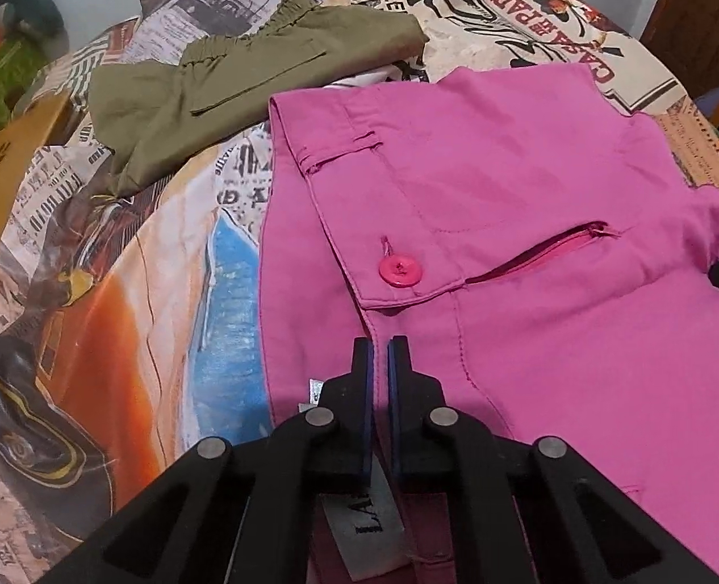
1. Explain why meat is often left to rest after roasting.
Resting lets the juices settle back through the meat so that less runs out when it is carved.
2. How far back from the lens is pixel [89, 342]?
15.1 centimeters, roughly.
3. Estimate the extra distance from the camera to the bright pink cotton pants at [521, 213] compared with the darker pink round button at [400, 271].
Approximately 2.1 centimeters.
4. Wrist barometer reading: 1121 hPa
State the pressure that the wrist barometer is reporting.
1121 hPa
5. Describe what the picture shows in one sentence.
A black two-jaw gripper reaches over a bright pink garment, with a folded olive green garment beside it on a colorful surface printed with newspaper-style text and pictures.
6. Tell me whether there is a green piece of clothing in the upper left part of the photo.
Yes, there is one.
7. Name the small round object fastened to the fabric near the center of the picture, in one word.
Button
